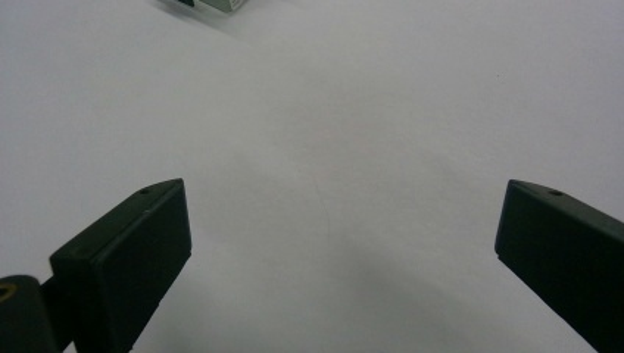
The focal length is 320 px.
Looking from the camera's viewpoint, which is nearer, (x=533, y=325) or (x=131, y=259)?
(x=131, y=259)

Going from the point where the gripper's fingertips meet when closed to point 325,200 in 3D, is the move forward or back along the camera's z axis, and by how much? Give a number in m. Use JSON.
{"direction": "forward", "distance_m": 0.049}

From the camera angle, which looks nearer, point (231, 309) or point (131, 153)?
point (231, 309)

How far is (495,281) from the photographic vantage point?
0.467ft

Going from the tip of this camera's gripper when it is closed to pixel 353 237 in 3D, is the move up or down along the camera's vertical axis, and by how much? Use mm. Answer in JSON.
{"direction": "down", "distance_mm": 23}

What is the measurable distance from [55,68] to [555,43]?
1.048 feet

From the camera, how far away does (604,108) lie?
0.586 ft

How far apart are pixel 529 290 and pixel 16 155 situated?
0.272 m

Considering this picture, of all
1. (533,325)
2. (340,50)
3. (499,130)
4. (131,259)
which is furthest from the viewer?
(340,50)

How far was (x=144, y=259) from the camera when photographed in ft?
0.226

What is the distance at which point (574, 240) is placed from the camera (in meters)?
0.069

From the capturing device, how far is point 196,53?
0.206 m

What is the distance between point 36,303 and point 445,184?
159mm

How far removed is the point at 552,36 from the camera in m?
0.202

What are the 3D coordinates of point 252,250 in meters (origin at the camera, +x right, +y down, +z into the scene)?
(-0.028, 0.036, 0.152)

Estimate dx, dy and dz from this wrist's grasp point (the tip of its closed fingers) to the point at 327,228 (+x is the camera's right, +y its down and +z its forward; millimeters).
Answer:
(-1, 19, 43)

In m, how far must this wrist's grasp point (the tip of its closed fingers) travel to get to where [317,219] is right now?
0.047

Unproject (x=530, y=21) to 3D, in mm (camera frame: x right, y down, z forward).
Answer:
(144, -102, 208)

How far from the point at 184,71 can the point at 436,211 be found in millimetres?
169

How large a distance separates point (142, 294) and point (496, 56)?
0.222 m

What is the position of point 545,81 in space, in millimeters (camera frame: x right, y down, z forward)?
(138, -56, 188)

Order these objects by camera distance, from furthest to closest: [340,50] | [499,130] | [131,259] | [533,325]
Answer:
1. [340,50]
2. [499,130]
3. [533,325]
4. [131,259]

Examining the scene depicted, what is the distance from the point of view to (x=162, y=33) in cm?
21.5

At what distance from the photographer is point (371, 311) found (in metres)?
0.139

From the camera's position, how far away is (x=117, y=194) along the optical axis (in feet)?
0.546

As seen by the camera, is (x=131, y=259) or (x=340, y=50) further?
(x=340, y=50)

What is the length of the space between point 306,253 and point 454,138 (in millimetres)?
100
